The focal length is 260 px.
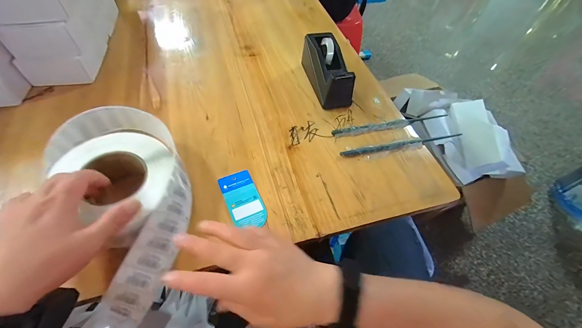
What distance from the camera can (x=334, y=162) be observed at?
0.410 meters

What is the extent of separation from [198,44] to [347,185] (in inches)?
18.45

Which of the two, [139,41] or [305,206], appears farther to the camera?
[139,41]

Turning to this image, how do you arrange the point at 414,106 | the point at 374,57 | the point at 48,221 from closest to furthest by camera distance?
1. the point at 48,221
2. the point at 414,106
3. the point at 374,57

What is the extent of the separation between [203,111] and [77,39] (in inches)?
9.52

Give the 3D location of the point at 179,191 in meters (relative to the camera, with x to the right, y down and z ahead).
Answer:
(-0.140, 0.035, 0.323)

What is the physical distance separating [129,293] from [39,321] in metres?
0.072

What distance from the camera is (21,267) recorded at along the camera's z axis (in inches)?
8.36

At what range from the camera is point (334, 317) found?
25.2cm

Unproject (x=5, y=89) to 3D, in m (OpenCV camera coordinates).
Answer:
(-0.467, -0.122, 0.418)

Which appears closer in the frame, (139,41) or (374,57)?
(139,41)

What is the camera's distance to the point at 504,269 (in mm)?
1078

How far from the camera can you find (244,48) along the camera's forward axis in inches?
23.02

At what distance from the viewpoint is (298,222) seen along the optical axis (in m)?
0.348

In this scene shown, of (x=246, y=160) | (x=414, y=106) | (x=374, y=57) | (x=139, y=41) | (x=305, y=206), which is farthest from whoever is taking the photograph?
(x=374, y=57)

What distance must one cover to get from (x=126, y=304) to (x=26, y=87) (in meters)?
0.437

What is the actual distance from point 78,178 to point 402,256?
0.582 metres

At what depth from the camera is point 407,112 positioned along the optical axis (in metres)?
1.041

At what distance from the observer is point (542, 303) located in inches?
39.60

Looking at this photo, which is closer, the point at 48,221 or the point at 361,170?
the point at 48,221

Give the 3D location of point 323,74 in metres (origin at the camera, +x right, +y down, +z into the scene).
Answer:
(0.059, -0.162, 0.463)

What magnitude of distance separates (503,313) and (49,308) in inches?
18.24

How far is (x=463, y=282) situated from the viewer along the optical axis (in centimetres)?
105.3
